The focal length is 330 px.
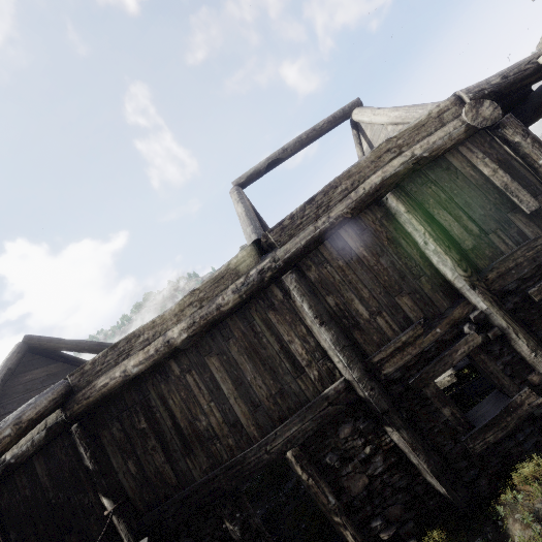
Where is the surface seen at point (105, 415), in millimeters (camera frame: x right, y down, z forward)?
(-3034, 2643, 6481)

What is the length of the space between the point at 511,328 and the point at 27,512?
9110mm

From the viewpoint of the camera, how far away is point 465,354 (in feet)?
17.7

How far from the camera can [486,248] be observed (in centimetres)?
550

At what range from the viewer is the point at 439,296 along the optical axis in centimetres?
563

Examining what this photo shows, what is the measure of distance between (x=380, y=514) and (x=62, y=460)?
5.68 m

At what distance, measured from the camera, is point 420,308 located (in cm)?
566

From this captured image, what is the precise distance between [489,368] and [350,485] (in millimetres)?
2965

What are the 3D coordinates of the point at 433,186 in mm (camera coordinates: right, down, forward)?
(2938, -1540, 5737)

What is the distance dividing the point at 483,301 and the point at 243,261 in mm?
4202

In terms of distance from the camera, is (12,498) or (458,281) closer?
(458,281)

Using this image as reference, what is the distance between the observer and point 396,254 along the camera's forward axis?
18.9 feet

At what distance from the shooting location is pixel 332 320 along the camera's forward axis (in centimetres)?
581

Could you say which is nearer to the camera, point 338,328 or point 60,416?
point 338,328

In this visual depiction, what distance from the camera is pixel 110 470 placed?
6.34 metres

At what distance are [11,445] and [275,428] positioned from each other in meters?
3.98

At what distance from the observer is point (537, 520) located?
4492 mm

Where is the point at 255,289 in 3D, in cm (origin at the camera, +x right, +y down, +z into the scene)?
(-27, 32, 612)

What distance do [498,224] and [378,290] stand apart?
2.35m

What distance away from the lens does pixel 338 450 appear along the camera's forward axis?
18.7 feet

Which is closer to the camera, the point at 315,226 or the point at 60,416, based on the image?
the point at 315,226
